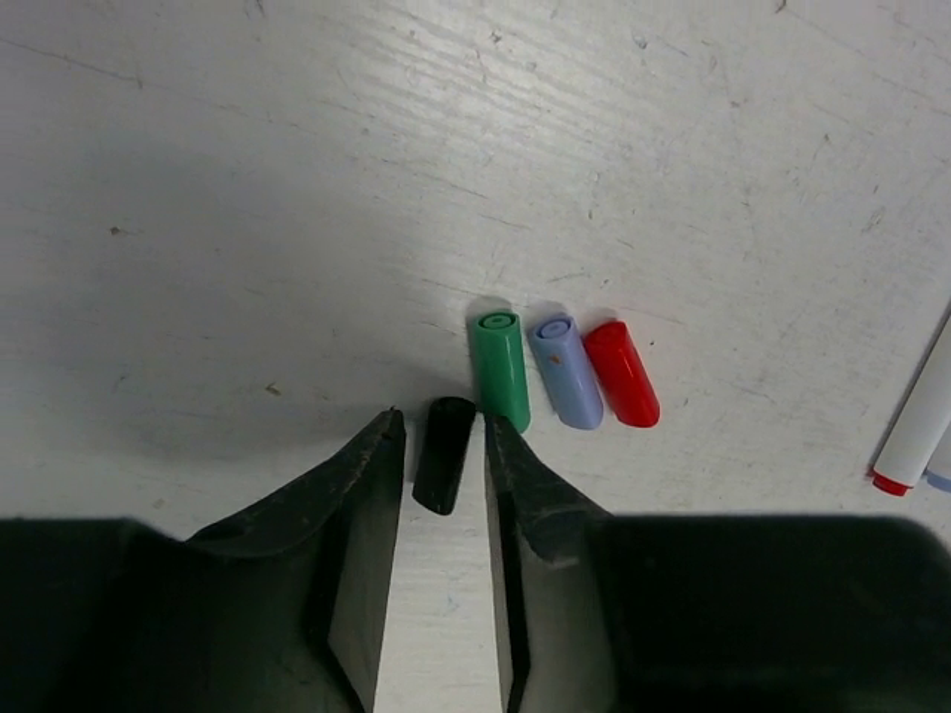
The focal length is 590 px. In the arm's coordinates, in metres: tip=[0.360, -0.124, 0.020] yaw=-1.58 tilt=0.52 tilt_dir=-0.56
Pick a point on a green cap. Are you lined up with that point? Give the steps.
Green cap: at (501, 370)
Going straight down, the gripper lands at: (442, 424)
Error right in the picture ≈ 0.015 m
Error up in the picture ≈ 0.015 m
Picture right, in the arm's axes = (cos(yaw), sin(yaw)) = (cos(-1.58), sin(-1.58)) = (-0.009, -1.000)
Picture up, in the arm's axes = (-sin(yaw), cos(yaw)) = (1.000, -0.009)
Move = error right · picture right + error up · picture up = 0.015 · (-0.009, -1.000) + 0.015 · (1.000, -0.009) = (0.015, -0.015) m
Goal = tip + move = (0.360, -0.124) + (0.015, -0.015) = (0.375, -0.139) m
Distance to move = √(0.015² + (-0.015)²) = 0.021 m
Lined up (within 0.02 m)? 0.021 ≥ 0.02, so no
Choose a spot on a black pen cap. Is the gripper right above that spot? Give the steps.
Black pen cap: at (443, 456)
Going straight down, the gripper lands at: (442, 424)
Error right in the picture ≈ 0.000 m
Error up in the picture ≈ -0.009 m
Picture right, in the arm's axes = (cos(yaw), sin(yaw)) = (cos(-1.58), sin(-1.58)) = (-0.009, -1.000)
Picture up, in the arm's axes = (-sin(yaw), cos(yaw)) = (1.000, -0.009)
Move = error right · picture right + error up · picture up = 0.000 · (-0.009, -1.000) + (-0.009) · (1.000, -0.009) = (-0.009, 0.000) m
Goal = tip + move = (0.360, -0.124) + (-0.009, 0.000) = (0.351, -0.124) m
Distance to move = √((-0.009)² + 0.000²) = 0.009 m
Lined up (within 0.02 m)? 0.009 < 0.02, so yes
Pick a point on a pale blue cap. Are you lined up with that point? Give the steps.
Pale blue cap: at (568, 373)
Going straight down, the gripper lands at: (442, 424)
Error right in the picture ≈ 0.032 m
Error up in the picture ≈ 0.012 m
Picture right, in the arm's axes = (cos(yaw), sin(yaw)) = (cos(-1.58), sin(-1.58)) = (-0.009, -1.000)
Picture up, in the arm's axes = (-sin(yaw), cos(yaw)) = (1.000, -0.009)
Move = error right · picture right + error up · picture up = 0.032 · (-0.009, -1.000) + 0.012 · (1.000, -0.009) = (0.012, -0.032) m
Goal = tip + move = (0.360, -0.124) + (0.012, -0.032) = (0.372, -0.156) m
Distance to move = √(0.012² + (-0.032)²) = 0.034 m
Lined up (within 0.02 m)? 0.034 ≥ 0.02, so no
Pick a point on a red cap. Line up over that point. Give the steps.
Red cap: at (623, 373)
Going straight down, the gripper lands at: (442, 424)
Error right in the picture ≈ 0.049 m
Error up in the picture ≈ 0.010 m
Picture right, in the arm's axes = (cos(yaw), sin(yaw)) = (cos(-1.58), sin(-1.58)) = (-0.009, -1.000)
Picture up, in the arm's axes = (-sin(yaw), cos(yaw)) = (1.000, -0.009)
Move = error right · picture right + error up · picture up = 0.049 · (-0.009, -1.000) + 0.010 · (1.000, -0.009) = (0.010, -0.049) m
Goal = tip + move = (0.360, -0.124) + (0.010, -0.049) = (0.370, -0.173) m
Distance to move = √(0.010² + (-0.049)²) = 0.050 m
Already lined up (within 0.02 m)? 0.050 ≥ 0.02, so no
